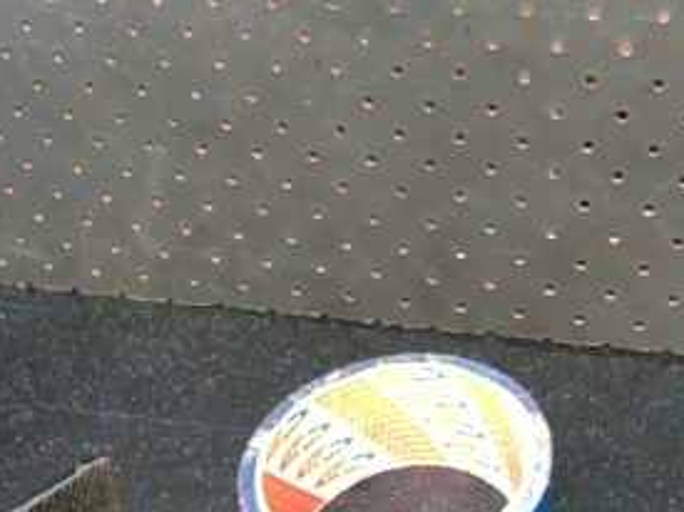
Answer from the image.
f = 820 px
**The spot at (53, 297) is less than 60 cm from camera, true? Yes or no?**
yes

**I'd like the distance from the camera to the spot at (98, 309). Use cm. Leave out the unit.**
41.9

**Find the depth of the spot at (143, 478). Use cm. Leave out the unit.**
32.2

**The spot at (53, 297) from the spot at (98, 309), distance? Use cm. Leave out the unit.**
2.8

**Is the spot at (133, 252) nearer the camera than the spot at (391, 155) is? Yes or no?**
no

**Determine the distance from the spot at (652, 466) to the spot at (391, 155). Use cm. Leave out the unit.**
16.0

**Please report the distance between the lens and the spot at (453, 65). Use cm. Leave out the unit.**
31.4

